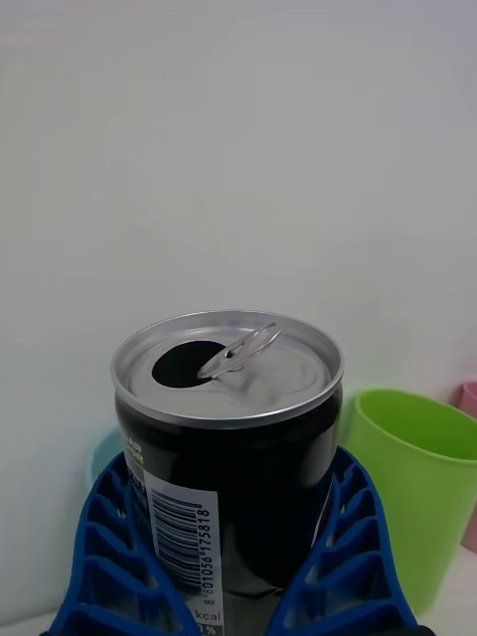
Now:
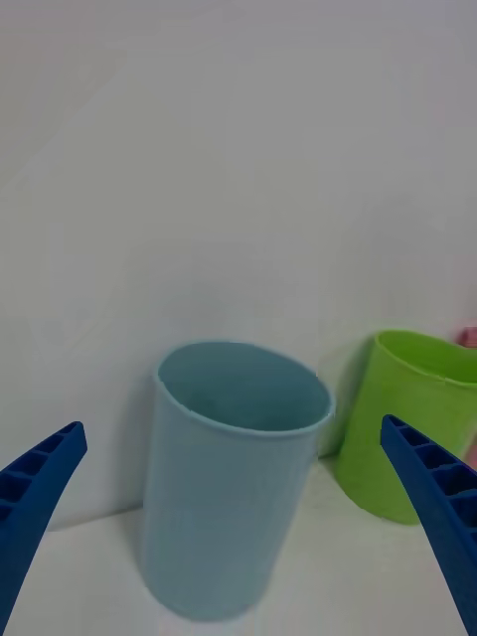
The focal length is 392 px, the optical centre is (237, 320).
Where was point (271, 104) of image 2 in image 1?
[227, 160]
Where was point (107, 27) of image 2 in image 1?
[35, 86]
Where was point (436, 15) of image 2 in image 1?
[406, 68]
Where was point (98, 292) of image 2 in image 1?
[31, 366]
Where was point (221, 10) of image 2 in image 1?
[165, 67]
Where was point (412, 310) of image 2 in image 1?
[401, 369]
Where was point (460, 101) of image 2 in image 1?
[439, 152]
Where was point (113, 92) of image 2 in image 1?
[44, 153]
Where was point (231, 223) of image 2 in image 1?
[185, 285]
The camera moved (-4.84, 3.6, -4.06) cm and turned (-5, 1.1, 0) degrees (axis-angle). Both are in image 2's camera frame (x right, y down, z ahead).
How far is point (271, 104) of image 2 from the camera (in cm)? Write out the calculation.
In image 1: (227, 160)
Lens distortion: small
Corrected for the turn = (227, 160) rotated by (5, -1.1, 0) degrees = (219, 118)
Parallax in x = 219 - 271 = -52 px
Pixels from centre = 219 - 237 = -18 px
Depth = (focal length × move right - pixels from centre × move ahead) / parallax = (392 × (-4.84) - (-18) × (-4.06)) / (-52) = (-1897.28 - 73.08) / (-52) = -1970.36 / (-52) = 37.9 cm
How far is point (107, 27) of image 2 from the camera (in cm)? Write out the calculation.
In image 1: (35, 86)
Lens distortion: small
Corrected for the turn = (35, 86) rotated by (5, -1.1, 0) degrees = (13, 34)
Parallax in x = 13 - 107 = -94 px
Pixels from centre = 13 - 237 = -224 px
Depth = (focal length × move right - pixels from centre × move ahead) / parallax = (392 × (-4.84) - (-224) × (-4.06)) / (-94) = (-1897.28 - 909.44) / (-94) = -2806.72 / (-94) = 29.9 cm
